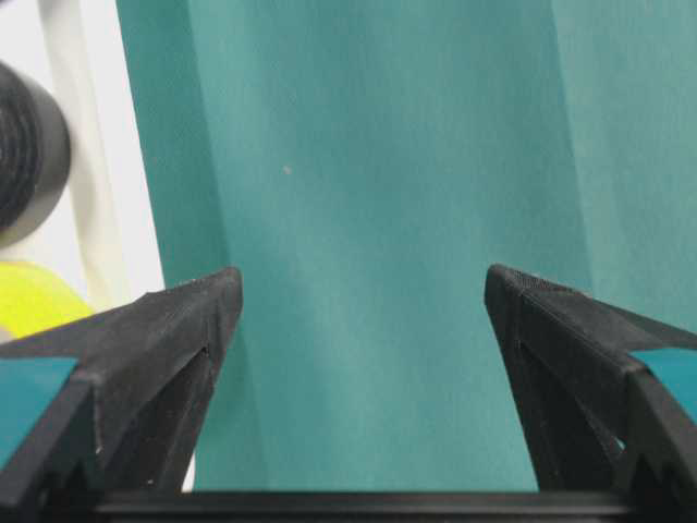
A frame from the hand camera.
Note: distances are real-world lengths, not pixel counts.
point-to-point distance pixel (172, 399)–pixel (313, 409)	10.9 cm
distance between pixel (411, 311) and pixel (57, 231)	12.6 cm
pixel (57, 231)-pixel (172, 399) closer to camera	pixel (172, 399)
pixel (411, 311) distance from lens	23.7 cm
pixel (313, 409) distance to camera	24.0 cm
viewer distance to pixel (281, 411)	24.1 cm
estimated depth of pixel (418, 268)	23.7 cm
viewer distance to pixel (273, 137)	24.0 cm
